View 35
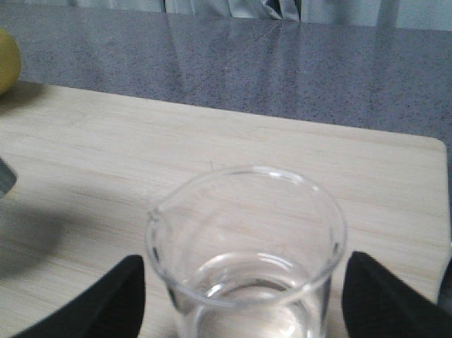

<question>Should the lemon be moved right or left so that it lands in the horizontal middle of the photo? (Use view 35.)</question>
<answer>right</answer>
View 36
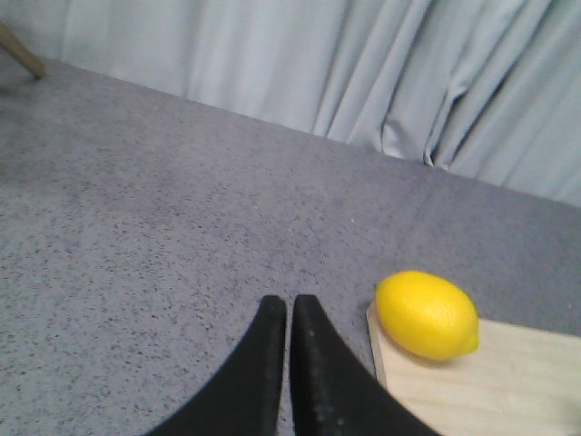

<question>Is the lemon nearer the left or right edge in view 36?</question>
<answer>right</answer>
